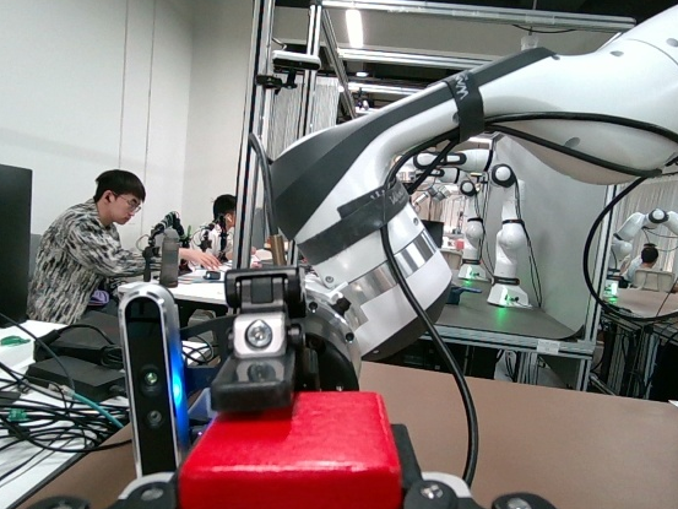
Could you estimate how far point <6, 64> is from the camera? Give it in mm. Leave out the unit.
Answer:
2633
From the camera, how far is point <432, 487>? Give it in mm. Leave out the unit.
Answer:
114
Tell me the distance between the camera and point <12, 173>. Give it in mm. Leave out the unit.
Answer:
949
Please determine whether point <579, 424> is closer to the camera than point <259, 433>. True or false?
Answer:
false
Estimate how far from the lens point <280, 290> is. Give it in mm. Leave out the unit.
Answer:
155
